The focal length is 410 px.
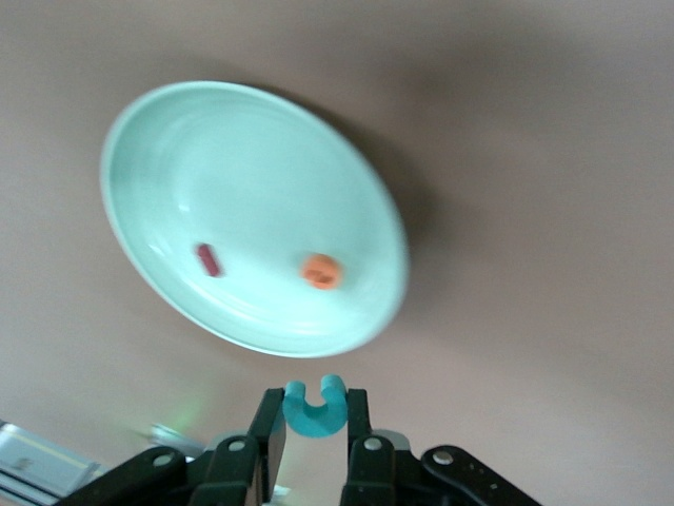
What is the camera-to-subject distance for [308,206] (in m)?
0.251

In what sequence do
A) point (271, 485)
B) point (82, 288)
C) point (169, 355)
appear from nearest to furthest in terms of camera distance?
point (271, 485) < point (82, 288) < point (169, 355)

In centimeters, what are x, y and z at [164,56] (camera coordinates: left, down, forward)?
(9.7, -11.1, 22.4)

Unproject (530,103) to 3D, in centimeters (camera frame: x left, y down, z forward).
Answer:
(-8.8, -7.2, 18.9)

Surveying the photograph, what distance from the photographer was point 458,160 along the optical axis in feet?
0.700

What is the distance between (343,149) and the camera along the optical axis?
0.697 feet

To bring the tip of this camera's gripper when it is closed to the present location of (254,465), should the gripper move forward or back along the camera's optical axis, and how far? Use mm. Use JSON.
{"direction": "back", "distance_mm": 56}

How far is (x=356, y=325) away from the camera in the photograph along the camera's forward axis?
0.276 m

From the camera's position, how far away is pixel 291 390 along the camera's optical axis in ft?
0.500

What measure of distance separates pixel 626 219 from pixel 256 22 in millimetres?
212

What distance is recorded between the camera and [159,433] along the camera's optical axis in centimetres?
53.5

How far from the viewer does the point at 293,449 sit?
459 mm

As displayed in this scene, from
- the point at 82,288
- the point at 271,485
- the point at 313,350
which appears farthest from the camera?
the point at 82,288

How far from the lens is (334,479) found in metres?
0.475

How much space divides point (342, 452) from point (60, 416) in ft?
1.488

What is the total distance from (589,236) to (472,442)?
0.731ft

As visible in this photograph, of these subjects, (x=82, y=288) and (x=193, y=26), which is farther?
(x=82, y=288)

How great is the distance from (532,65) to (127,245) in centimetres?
26.8

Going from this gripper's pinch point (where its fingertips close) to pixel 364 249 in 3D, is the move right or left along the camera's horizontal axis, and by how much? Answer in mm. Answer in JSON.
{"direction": "right", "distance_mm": 26}

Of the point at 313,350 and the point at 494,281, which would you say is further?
the point at 313,350

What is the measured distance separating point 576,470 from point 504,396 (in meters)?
0.107

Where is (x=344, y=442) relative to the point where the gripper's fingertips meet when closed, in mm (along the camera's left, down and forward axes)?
(-15, 127, 254)

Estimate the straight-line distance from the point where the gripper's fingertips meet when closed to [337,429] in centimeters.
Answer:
2.0

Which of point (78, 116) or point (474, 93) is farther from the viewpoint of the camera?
point (78, 116)

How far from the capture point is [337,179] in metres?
0.233

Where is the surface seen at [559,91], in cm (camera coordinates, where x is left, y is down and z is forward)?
(-9.9, -7.5, 18.2)

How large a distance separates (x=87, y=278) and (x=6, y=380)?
0.347 meters
